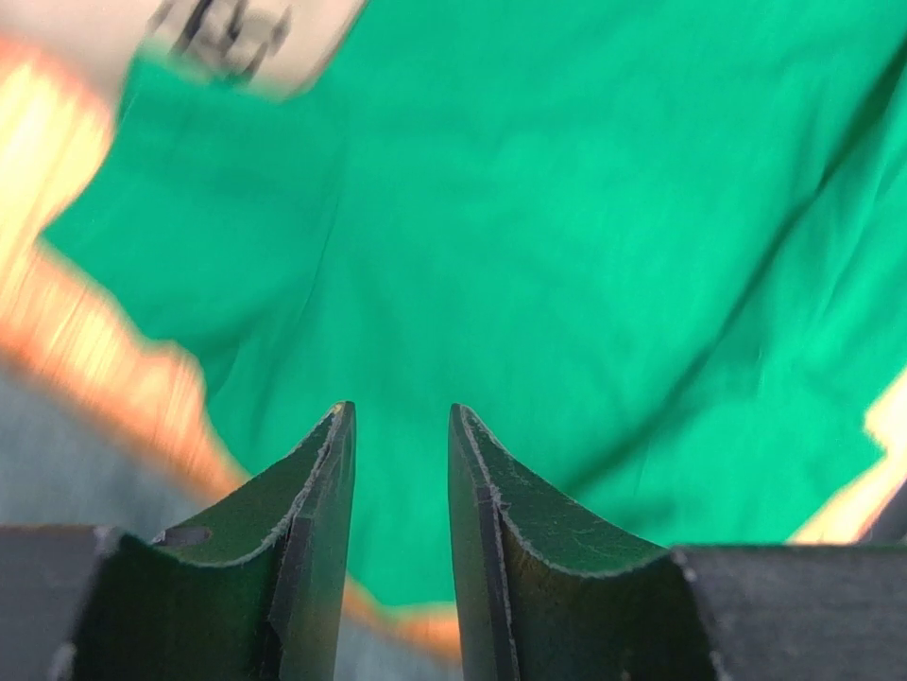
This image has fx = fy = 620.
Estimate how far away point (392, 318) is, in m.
0.325
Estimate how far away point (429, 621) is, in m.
0.358
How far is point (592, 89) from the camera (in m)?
0.302
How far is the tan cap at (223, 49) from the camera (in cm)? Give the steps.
Physical size ≈ 8.7 cm
Edges: (161, 49), (336, 49)
Size in the image = 336 - 161 = 175 px
Depth = focal length · physical size / size in the image = 620 · 8.7 / 175 = 30.8 cm
